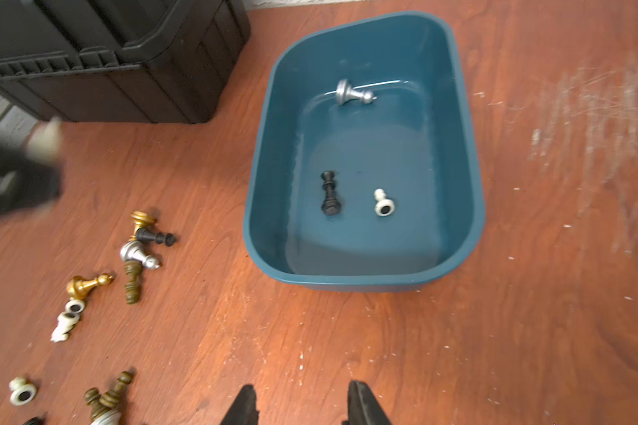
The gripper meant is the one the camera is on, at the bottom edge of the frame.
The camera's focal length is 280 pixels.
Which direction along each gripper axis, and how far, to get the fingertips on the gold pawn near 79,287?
left: 252 millimeters, down: 92 millimeters, forward: 191 millimeters
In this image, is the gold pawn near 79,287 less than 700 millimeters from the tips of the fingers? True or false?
true
